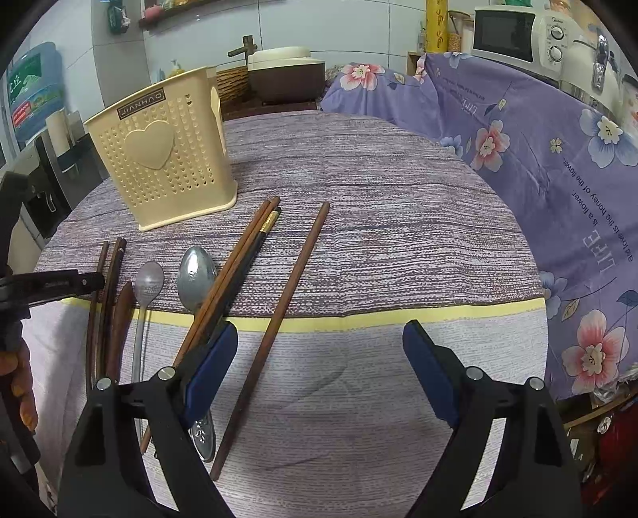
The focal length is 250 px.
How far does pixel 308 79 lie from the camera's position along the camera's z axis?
0.582m

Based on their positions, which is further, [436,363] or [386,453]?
[386,453]

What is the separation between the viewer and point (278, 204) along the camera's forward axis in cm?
25.5

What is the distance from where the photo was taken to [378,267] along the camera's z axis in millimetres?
188

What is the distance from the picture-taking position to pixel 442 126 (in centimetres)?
71.4

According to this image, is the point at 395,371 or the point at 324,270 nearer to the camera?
the point at 395,371

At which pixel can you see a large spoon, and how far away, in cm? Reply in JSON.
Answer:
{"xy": [195, 279], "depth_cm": 17.2}

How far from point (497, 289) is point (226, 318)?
218 mm

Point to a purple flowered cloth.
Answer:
[538, 159]

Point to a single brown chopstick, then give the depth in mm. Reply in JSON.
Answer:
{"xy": [287, 302], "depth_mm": 172}

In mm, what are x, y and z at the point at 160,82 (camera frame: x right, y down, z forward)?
(-137, -151, 136)

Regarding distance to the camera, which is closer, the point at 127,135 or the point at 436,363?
the point at 436,363

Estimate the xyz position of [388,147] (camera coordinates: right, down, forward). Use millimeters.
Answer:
(107, -170, 342)

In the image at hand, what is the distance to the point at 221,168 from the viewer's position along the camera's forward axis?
22.7 centimetres

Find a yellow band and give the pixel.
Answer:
(398, 314)

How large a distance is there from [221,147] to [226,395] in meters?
0.220

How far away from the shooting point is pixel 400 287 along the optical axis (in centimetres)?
17.2

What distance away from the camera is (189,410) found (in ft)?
0.179

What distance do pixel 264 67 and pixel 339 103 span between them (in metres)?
0.252

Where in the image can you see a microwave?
(514,36)

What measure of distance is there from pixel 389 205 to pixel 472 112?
651 millimetres

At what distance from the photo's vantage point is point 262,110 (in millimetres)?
638
